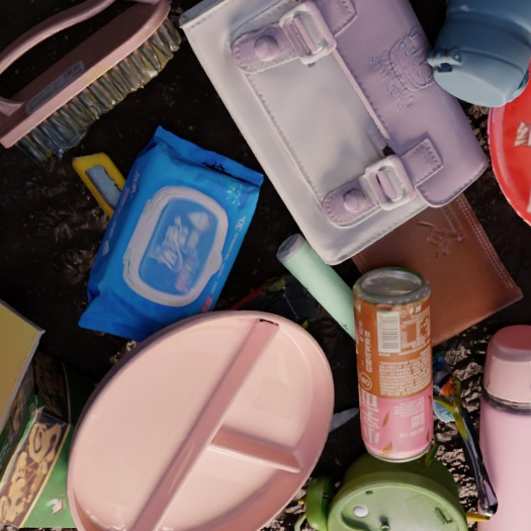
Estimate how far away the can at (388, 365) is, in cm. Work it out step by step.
Opposite edges: (391, 268), (397, 462)
True span parallel to the image plane ≈ 15.0 cm
Span in pixels = √((397 − 391)² + (462 − 268)²) = 194 px
Focal length ≈ 930 px
Distance = focal length × true span ÷ span in pixels = 930 × 15.0 ÷ 194 = 71.9 cm
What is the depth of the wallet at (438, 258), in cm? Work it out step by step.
Opposite edges: (359, 271), (470, 205)
True span parallel to the image plane ≈ 10.2 cm
Span in pixels = √((470 − 359)² + (271 − 205)²) = 129 px
Distance = focal length × true span ÷ span in pixels = 930 × 10.2 ÷ 129 = 73.5 cm
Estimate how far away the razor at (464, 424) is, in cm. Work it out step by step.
Opposite edges: (433, 361), (491, 516)
True span parallel to the image plane ≈ 13.6 cm
Span in pixels = √((491 − 433)² + (516 − 361)²) = 165 px
Distance = focal length × true span ÷ span in pixels = 930 × 13.6 ÷ 165 = 76.7 cm
